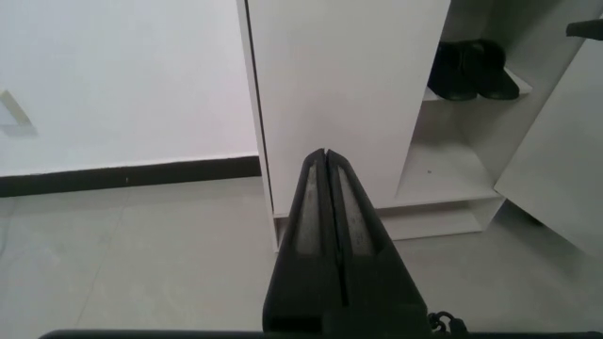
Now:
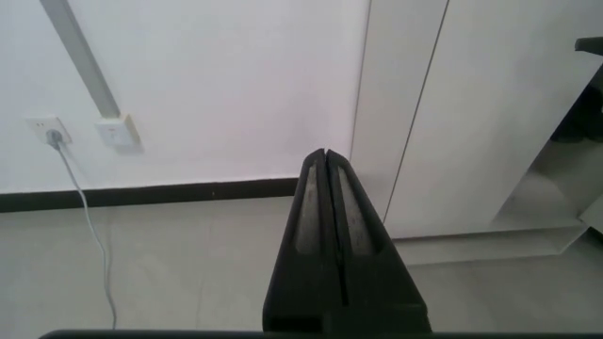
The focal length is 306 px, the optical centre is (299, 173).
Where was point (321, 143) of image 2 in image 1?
[226, 119]
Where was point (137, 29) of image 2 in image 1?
out of view
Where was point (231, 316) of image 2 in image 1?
[119, 306]
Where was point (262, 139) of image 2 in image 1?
[160, 116]
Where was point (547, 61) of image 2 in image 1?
out of view
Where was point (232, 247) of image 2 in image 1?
[135, 233]
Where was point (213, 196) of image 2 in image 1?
[123, 181]
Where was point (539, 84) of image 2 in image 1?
[385, 15]
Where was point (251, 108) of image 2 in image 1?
[138, 81]
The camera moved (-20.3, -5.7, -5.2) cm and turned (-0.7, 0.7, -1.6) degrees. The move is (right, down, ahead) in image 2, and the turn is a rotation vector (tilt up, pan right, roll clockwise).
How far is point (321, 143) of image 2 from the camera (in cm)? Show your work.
Match in image 1: (226, 119)
Lens distortion: small
With the camera's turn undone = (226, 119) rotated by (0.7, -0.7, 1.6) degrees = (223, 113)
Disparity in x = 223 - 321 = -98 px
Pixels from centre = 223 - 299 = -76 px
Depth = (focal length × move right - pixels from centre × move ahead) / disparity = (306 × (-20.3) - (-76) × (-5.2)) / (-98) = (-6211.8 - 395.2) / (-98) = -6607 / (-98) = 67.4 cm
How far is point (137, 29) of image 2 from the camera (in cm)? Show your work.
Match in image 1: out of view, so can't triangulate
Depth by eye ≈ 49.7 cm
